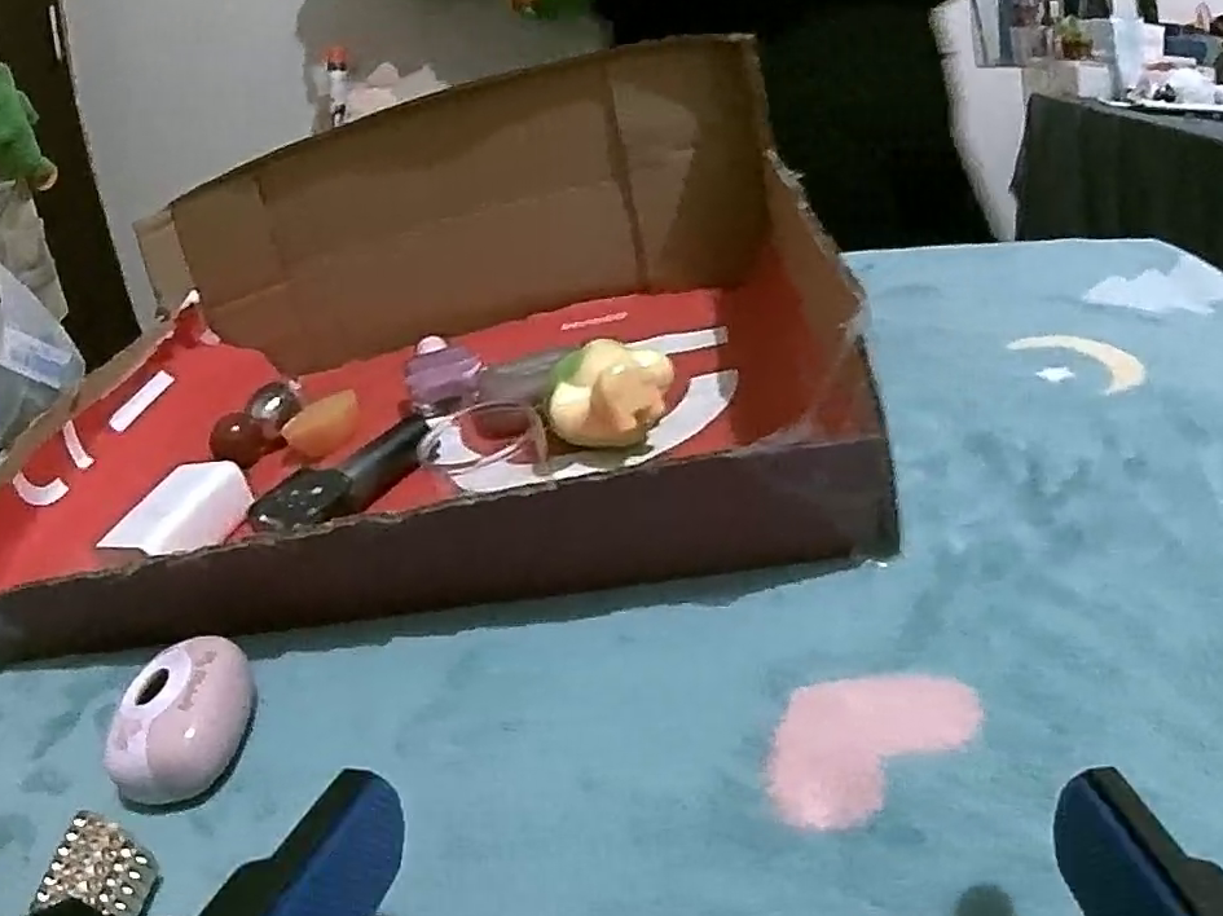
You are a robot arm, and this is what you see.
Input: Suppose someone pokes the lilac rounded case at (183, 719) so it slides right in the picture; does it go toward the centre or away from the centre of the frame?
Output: toward the centre
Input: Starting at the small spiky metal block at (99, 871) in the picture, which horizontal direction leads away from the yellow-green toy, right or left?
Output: left
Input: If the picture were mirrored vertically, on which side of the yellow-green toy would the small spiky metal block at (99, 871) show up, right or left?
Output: left
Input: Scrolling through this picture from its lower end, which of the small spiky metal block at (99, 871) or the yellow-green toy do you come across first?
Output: the small spiky metal block
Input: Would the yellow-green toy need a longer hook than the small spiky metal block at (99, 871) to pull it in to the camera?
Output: yes
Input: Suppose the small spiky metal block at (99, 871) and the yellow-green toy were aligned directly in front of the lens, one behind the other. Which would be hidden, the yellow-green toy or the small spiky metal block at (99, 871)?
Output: the yellow-green toy
